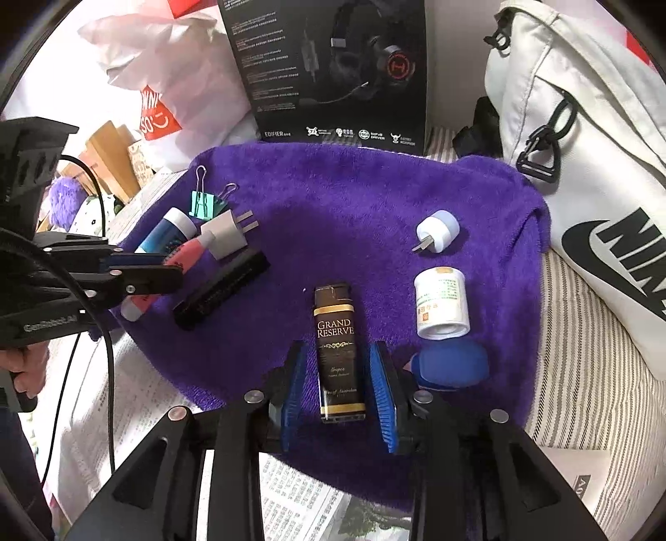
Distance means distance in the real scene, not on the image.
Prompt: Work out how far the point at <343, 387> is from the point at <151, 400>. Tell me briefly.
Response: roughly 0.149m

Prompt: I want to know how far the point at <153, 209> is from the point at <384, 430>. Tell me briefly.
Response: They're about 0.277m apart.

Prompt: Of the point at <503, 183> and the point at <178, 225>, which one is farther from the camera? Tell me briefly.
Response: The point at <178, 225> is the more distant one.

